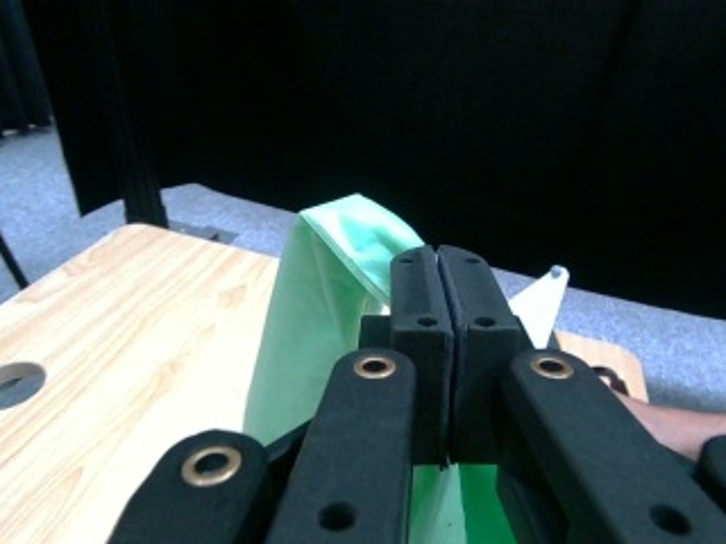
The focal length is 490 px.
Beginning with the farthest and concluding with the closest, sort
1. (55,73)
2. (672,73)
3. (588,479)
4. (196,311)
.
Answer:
(55,73) > (672,73) > (196,311) > (588,479)

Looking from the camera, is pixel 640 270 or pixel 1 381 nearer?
pixel 1 381

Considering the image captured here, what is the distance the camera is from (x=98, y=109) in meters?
1.342

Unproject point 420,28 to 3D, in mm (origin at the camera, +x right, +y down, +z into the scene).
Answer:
(133, -559, 1120)

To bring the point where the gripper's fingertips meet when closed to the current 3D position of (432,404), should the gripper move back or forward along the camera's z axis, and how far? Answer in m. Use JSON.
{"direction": "back", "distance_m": 0.031}

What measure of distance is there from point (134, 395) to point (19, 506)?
3.96 inches

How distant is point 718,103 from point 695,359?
0.745m

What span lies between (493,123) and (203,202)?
1068 mm

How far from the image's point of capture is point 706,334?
57.54 inches

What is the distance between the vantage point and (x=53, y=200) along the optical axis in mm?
1817

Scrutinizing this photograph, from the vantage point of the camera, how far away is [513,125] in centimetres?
116.0

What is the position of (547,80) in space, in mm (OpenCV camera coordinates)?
(417, -432, 1086)

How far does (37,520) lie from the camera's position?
0.320 m

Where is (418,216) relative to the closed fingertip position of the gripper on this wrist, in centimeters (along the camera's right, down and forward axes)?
(14.1, -16.3, 126.1)

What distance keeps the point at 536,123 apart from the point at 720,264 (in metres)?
0.608

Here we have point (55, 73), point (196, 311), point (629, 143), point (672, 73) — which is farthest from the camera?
point (55, 73)

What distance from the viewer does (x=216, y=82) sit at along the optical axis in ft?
4.407

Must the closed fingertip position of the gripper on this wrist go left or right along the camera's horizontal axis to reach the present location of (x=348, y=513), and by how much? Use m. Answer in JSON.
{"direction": "left", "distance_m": 0.017}

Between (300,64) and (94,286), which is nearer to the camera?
(94,286)

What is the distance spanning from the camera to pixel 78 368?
422 mm

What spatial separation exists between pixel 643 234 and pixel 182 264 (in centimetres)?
112.7

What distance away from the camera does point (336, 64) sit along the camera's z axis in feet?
4.004

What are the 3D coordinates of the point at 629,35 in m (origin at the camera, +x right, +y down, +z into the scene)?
(0.554, -0.493, 0.990)

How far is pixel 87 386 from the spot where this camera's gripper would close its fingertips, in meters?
0.388

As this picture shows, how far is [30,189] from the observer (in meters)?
1.864

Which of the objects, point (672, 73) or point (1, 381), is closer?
point (1, 381)

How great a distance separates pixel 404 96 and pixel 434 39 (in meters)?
0.146
